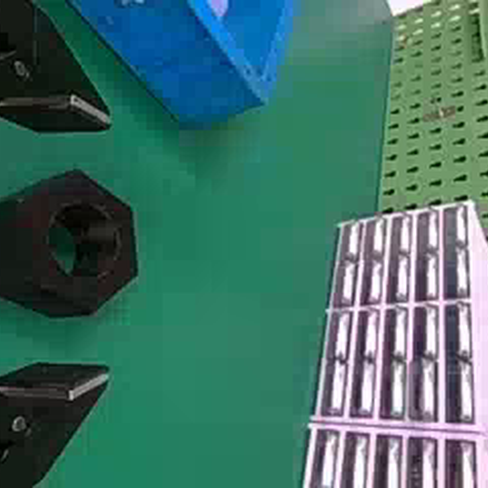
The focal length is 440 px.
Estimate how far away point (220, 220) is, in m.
0.490
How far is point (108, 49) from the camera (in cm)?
38.4
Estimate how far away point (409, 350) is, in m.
0.583
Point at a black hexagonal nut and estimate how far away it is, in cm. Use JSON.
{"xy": [23, 242], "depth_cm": 25.3}
